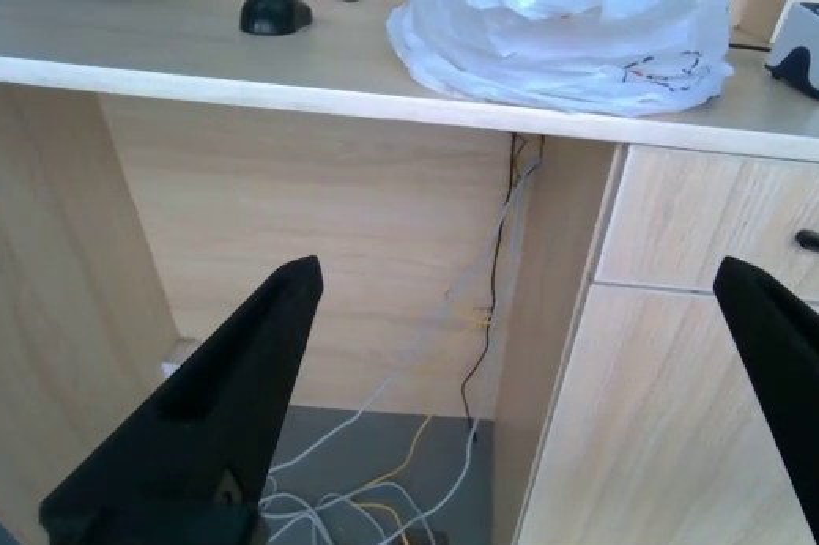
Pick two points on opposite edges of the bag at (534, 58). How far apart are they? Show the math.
True span ≈ 23.8 cm
Endpoints: (399, 58), (725, 58)
Apparent span = 725 − 399 = 326 px
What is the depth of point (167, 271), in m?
1.018
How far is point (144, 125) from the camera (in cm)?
82.8
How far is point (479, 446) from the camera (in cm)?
116.4
